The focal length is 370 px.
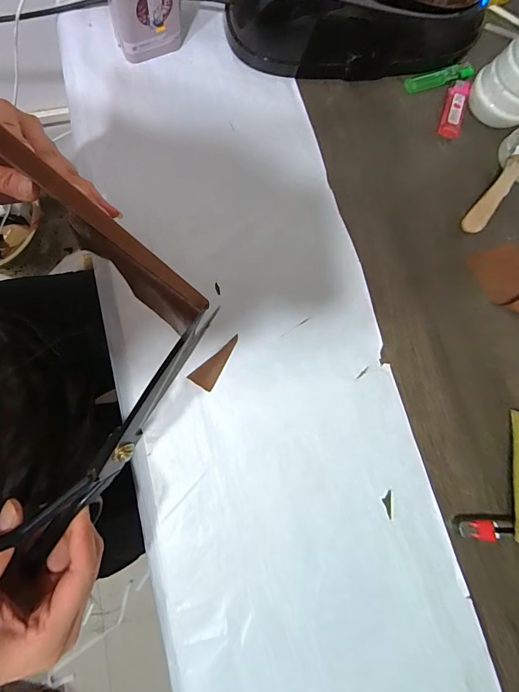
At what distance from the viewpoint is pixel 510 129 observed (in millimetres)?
434

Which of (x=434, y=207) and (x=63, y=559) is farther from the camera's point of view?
(x=434, y=207)

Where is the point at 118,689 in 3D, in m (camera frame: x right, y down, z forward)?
(-0.347, 0.762, 0.977)

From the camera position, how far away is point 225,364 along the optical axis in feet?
1.18

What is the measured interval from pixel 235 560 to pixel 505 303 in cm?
35.8

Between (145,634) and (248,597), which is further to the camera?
(145,634)

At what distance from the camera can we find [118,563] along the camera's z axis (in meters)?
0.47

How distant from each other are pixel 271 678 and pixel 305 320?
0.941 ft

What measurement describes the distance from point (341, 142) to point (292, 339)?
234mm

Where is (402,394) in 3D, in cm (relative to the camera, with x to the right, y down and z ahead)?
(12.9, 3.6, 39.3)

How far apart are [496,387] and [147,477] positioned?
0.34 m

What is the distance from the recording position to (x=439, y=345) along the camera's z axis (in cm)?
40.1

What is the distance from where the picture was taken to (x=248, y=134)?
37.5cm

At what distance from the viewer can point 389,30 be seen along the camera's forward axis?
14.78 inches

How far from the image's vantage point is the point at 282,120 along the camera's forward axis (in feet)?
1.24

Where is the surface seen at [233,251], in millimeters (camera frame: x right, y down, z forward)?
(-31, -104, 367)

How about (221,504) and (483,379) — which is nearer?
(221,504)

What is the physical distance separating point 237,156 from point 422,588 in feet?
1.42

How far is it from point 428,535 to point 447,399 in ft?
0.39

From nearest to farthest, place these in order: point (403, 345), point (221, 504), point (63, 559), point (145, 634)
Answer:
point (63, 559) < point (221, 504) < point (403, 345) < point (145, 634)

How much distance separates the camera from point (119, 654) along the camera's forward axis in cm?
97.5

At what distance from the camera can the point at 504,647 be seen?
396 mm

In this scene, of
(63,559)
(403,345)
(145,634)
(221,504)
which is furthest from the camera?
(145,634)
